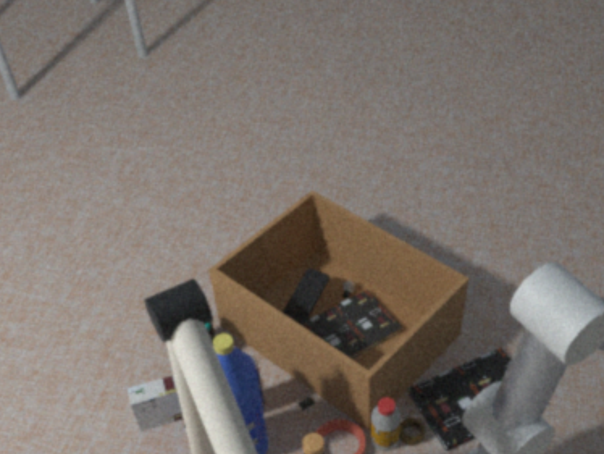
**Check which of the bottle at pixel (385,425) and the book at pixel (354,325) is farther from the camera.**
book

**Check which of pixel (317,298) and pixel (536,191) is farther from the camera.**
pixel (536,191)

**camera to pixel (357,298) distance pls
In metres, please. Digits only.**
1.7

**Could you work out the distance between the bottle at pixel (385,425) and the book at pixel (354,325)? In metres, please. Digits only.**
0.3

**Looking at this photo, what's the depth of pixel (443,307)? In metres, please. Digits only.**
1.5

**How far is pixel (478,335) from where the picture was taken? In metres, please. Digits only.**
1.6

**What distance is there between pixel (443,307) and pixel (536,191)? In metres, please. Digits only.**
0.6

**Quick one: depth of pixel (314,357)? In metres, please. Digits only.**
1.4

